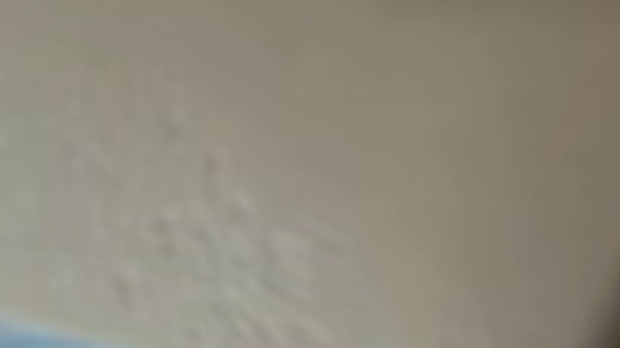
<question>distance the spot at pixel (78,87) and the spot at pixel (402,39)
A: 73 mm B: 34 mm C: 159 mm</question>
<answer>A</answer>
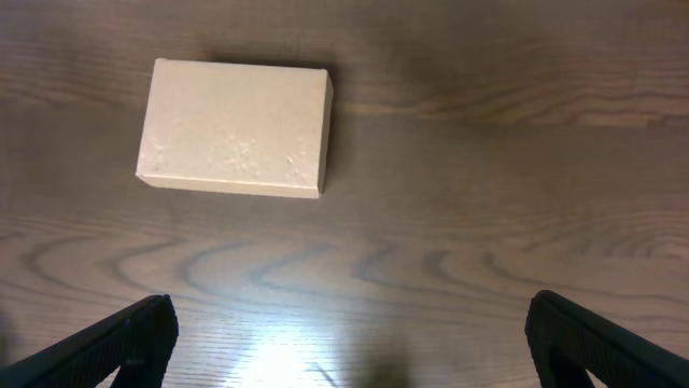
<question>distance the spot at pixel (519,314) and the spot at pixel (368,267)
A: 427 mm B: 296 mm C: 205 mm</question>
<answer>C</answer>
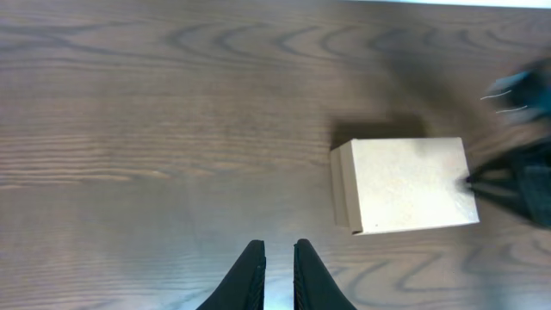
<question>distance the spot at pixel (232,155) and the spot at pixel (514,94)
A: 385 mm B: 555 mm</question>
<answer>A</answer>
